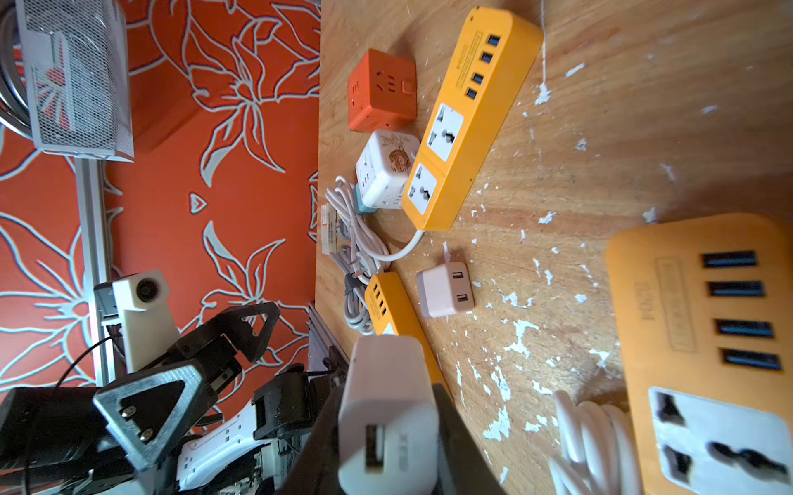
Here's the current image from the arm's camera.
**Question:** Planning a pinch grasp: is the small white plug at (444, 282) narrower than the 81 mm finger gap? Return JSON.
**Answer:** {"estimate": true}

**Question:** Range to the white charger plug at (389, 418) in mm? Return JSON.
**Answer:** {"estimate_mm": 66}

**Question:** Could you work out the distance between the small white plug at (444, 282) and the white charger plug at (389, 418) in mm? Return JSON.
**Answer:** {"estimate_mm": 176}

